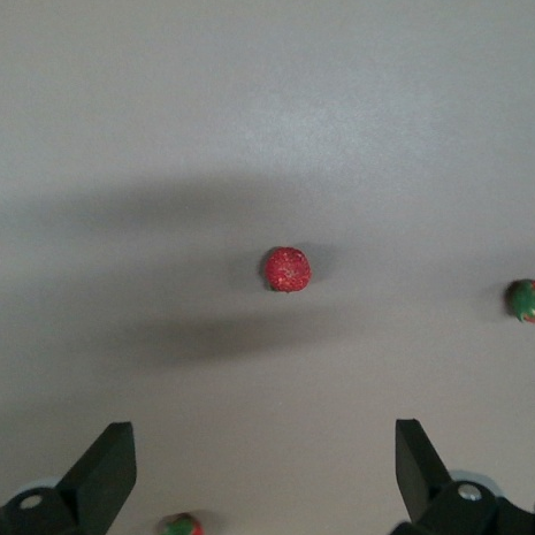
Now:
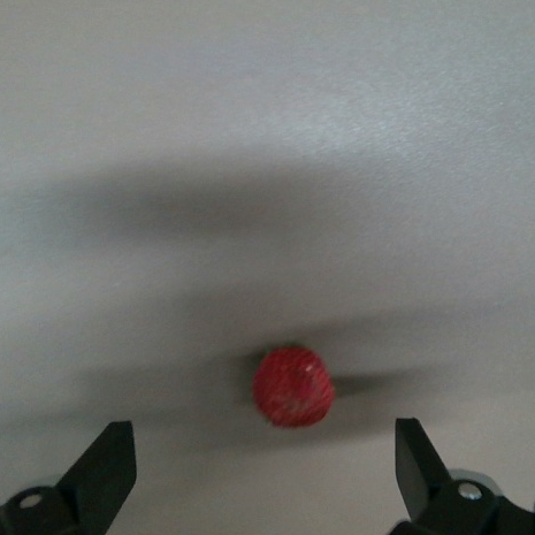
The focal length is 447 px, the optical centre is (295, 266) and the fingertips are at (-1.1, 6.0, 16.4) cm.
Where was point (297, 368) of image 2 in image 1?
[292, 255]
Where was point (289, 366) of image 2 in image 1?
[288, 254]
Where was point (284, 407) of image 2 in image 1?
[285, 276]
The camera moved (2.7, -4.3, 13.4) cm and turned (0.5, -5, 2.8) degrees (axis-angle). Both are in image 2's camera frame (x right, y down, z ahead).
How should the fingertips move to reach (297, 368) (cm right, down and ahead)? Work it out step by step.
Same point in image 1: (292, 255)
Lens distortion: small
With the camera's turn undone = (292, 255) rotated by (-0.5, 5, -2.8) degrees = (331, 258)
Disparity in y = 258 - 368 = -110 px
Pixels from centre = 258 - 266 = -8 px
Depth = (focal length × move down - pixels from centre × move ahead) / disparity = (447 × (-4.3) - (-8) × 13.4) / (-110) = (-1922.1 - (-107.2)) / (-110) = -1814.9 / (-110) = 16.5 cm
Right of the camera = (x - centre x) × depth / focal length = (297 - 295) × 16.5 / 447 = 0.1 cm
Down from the camera = (y - centre y) × depth / focal length = (368 - 266) × 16.5 / 447 = 3.8 cm
From the fingertips = (right, down, depth) - fingertips = (0.1, 3.8, 16.5) - (-1.1, 6.0, 16.4) = (1.2, -2.2, 0.1) cm
Between the fingers? no
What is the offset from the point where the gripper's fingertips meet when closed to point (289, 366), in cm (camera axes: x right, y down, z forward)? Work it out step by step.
Same point in image 1: (288, 254)
Lens distortion: small
With the camera's turn undone = (288, 254) rotated by (-0.5, 5, -2.8) degrees = (327, 257)
Disparity in y = 257 - 366 = -109 px
Pixels from centre = 257 - 266 = -9 px
Depth = (focal length × move down - pixels from centre × move ahead) / disparity = (447 × (-4.3) - (-9) × 13.4) / (-109) = (-1922.1 - (-120.6)) / (-109) = -1801.5 / (-109) = 16.5 cm
Right of the camera = (x - centre x) × depth / focal length = (289 - 295) × 16.5 / 447 = -0.2 cm
Down from the camera = (y - centre y) × depth / focal length = (366 - 266) × 16.5 / 447 = 3.7 cm
From the fingertips = (right, down, depth) - fingertips = (-0.2, 3.7, 16.5) - (-1.1, 6.0, 16.4) = (0.9, -2.3, 0.1) cm
Between the fingers? no
